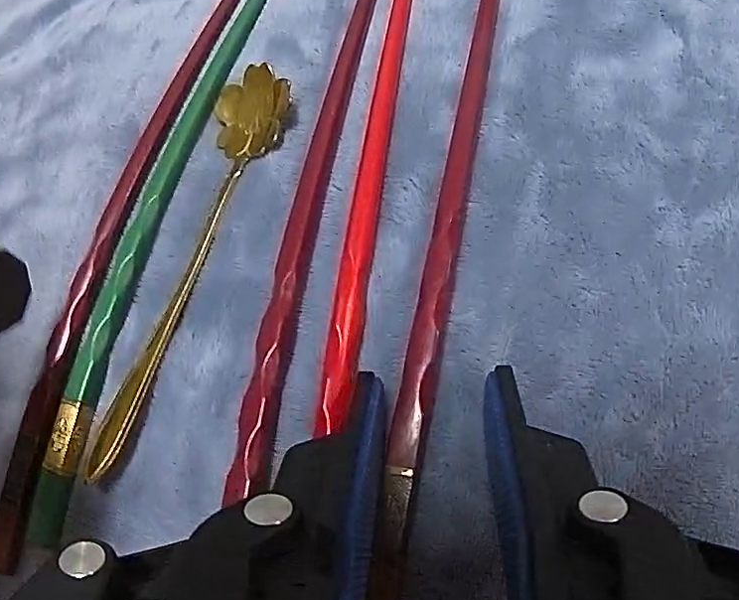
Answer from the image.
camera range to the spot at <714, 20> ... 0.150 m
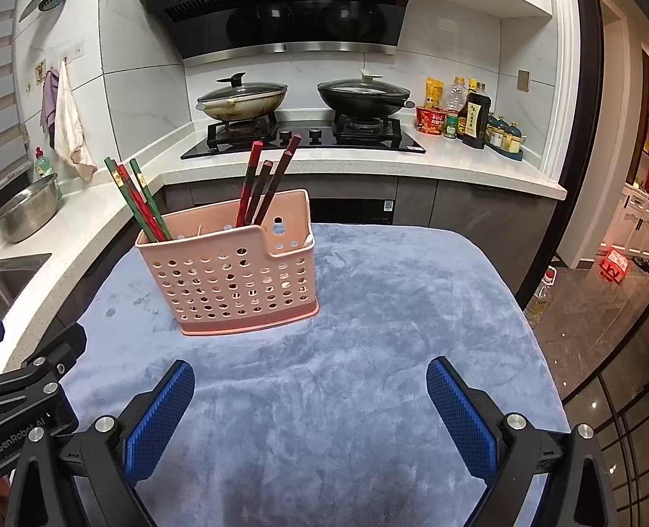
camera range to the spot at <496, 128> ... 0.952 m
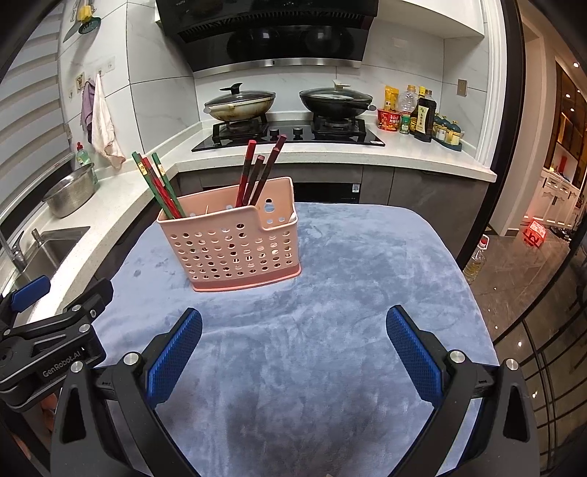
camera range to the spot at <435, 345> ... 0.068 m
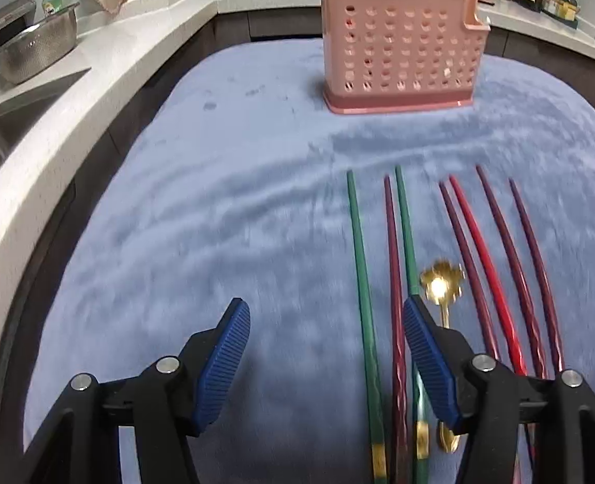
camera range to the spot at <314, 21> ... 0.661 m
